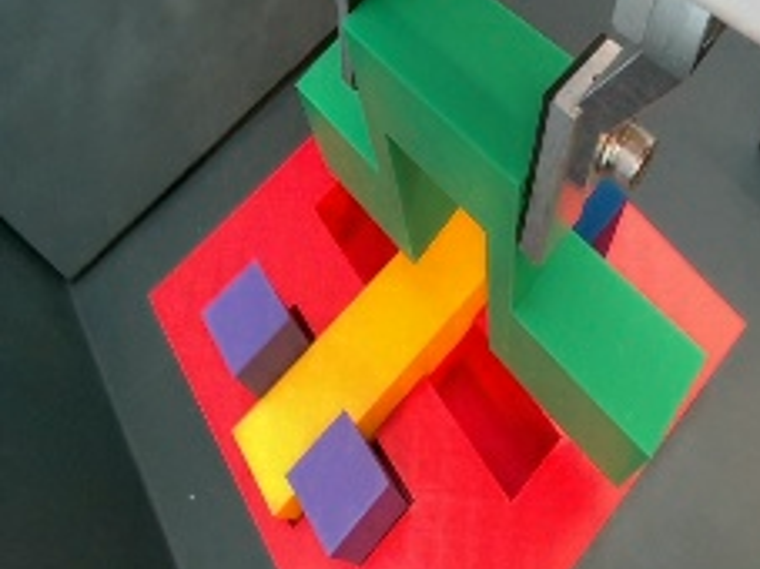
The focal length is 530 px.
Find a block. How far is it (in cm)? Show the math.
Location: (343, 490)
Opposite edges: (313, 447), (377, 541)
Apparent size = sqrt((377 - 313)^2 + (541 - 447)^2) = 114 px
True size ≈ 4.7 cm
Depth = focal length * true size / apparent size = 530 * 4.7 / 114 = 21.9 cm
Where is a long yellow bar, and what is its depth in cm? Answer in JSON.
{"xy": [410, 316], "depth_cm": 25.0}
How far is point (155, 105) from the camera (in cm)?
37.6
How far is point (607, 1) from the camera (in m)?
0.408
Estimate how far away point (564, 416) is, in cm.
19.5
